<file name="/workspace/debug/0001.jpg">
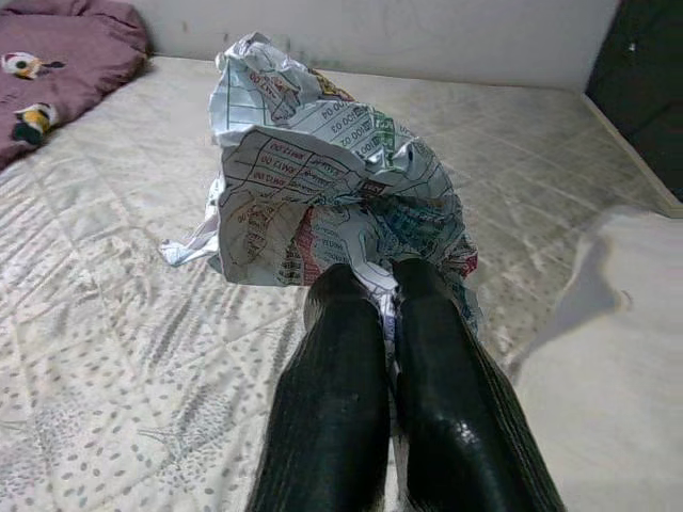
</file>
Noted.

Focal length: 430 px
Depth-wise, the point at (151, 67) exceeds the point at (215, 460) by 759 mm.
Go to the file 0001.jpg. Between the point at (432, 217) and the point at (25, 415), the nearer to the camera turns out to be the point at (432, 217).
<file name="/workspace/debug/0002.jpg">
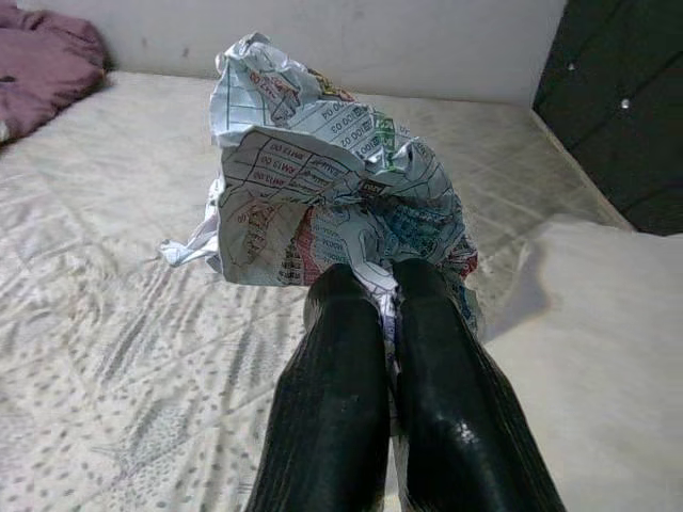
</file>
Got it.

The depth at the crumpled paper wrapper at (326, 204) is 109 mm.
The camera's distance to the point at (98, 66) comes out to 1123 mm.
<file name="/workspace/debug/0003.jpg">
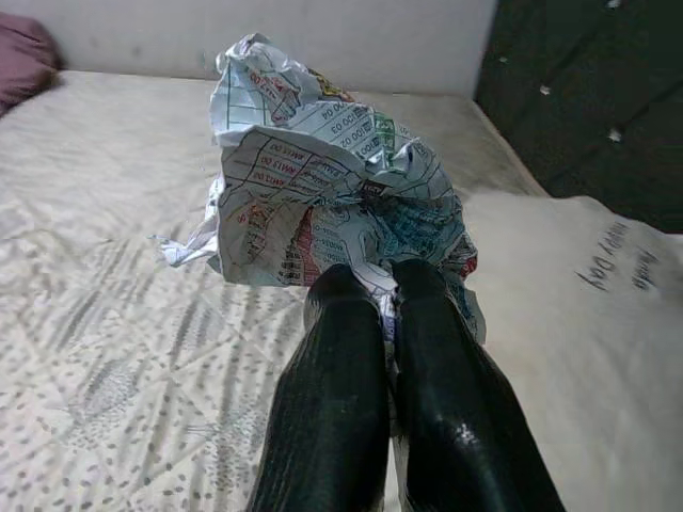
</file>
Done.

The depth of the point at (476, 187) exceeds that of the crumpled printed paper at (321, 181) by 786 mm.
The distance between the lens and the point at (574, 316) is 391 mm.
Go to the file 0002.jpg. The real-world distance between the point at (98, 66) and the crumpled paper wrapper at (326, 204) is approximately 1289 mm.
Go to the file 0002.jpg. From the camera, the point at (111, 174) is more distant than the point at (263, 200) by 714 mm.
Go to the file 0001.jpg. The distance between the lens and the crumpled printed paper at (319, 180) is 101 mm.
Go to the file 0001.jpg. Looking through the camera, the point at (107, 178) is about 766 mm away.
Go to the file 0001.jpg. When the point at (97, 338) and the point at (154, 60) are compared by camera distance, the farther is the point at (154, 60).
